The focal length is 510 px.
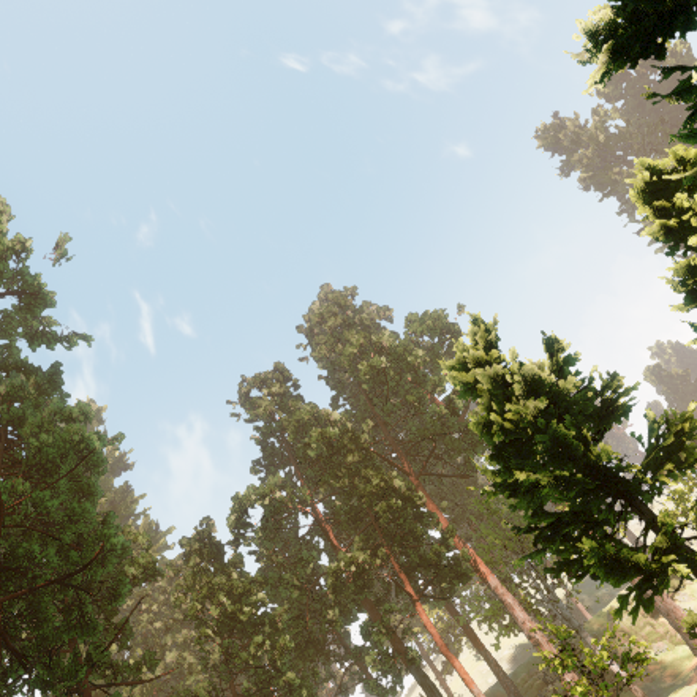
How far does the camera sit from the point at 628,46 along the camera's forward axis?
11.9 ft

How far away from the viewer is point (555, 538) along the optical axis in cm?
1249

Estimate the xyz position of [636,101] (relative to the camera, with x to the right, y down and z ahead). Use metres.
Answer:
(45.39, -38.71, 81.06)

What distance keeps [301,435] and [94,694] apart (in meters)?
32.8

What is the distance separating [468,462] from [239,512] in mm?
20981

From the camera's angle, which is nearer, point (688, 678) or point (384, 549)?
point (384, 549)

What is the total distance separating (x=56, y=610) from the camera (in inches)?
871

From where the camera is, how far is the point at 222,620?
1141 inches

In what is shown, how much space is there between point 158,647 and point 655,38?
55308mm

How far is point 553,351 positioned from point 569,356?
51 centimetres

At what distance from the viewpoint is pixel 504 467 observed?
13869 millimetres

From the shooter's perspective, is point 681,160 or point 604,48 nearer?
point 604,48

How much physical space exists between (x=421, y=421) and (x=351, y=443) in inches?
486

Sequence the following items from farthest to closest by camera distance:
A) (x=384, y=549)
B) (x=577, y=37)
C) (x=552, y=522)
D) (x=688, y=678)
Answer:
(x=688, y=678) > (x=384, y=549) > (x=552, y=522) > (x=577, y=37)

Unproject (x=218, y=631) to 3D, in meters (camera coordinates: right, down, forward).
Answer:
(-7.29, 15.99, 28.06)

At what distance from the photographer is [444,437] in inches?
1749

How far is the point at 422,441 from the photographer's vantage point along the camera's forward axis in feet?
145

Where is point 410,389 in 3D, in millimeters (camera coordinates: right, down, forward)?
(5652, 3871, 46313)

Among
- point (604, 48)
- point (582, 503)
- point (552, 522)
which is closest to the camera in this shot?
point (604, 48)

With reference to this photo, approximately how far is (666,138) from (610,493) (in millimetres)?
83858

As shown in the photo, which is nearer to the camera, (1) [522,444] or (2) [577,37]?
(2) [577,37]

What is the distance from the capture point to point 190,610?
2827cm

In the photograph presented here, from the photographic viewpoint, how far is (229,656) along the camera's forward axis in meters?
28.7
